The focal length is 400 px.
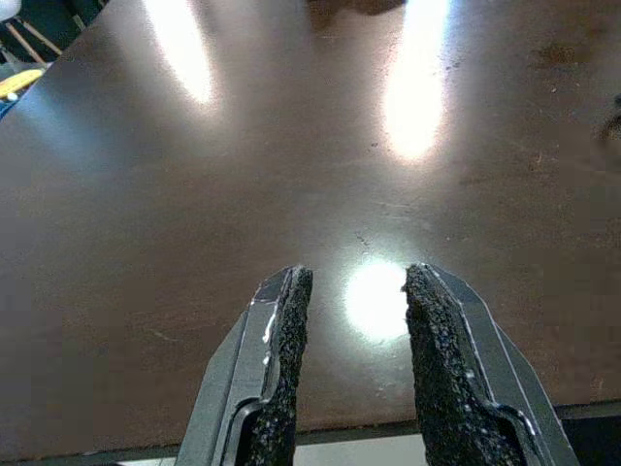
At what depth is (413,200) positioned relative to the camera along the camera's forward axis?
200 mm

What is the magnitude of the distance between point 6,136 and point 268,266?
1.021 feet

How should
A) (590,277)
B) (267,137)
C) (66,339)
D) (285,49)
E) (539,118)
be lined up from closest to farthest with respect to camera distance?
1. (590,277)
2. (66,339)
3. (539,118)
4. (267,137)
5. (285,49)

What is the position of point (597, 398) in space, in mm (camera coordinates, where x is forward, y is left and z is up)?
(128, -91, -53)

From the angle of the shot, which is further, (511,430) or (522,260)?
(522,260)

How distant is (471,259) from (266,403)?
0.129 metres

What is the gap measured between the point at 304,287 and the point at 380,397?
5.9cm

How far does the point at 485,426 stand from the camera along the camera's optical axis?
64 millimetres

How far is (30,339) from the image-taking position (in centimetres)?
19.0

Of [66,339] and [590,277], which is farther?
[66,339]

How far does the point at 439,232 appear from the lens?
183mm

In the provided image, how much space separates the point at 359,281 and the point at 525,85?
0.174m

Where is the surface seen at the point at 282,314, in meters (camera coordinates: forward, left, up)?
(0.086, 0.007, -0.017)

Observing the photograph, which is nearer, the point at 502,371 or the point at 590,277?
the point at 502,371

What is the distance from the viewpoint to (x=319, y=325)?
16.2cm

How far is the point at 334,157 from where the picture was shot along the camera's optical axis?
0.235 metres

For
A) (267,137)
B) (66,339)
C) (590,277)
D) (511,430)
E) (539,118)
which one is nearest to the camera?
(511,430)

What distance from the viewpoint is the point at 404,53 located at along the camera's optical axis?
30.3 cm

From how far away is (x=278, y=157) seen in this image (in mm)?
246

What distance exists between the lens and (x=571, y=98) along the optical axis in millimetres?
228

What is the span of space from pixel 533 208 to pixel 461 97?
0.334 ft

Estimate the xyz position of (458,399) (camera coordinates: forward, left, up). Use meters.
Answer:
(0.068, -0.025, -0.028)

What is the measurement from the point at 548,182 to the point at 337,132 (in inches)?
4.84
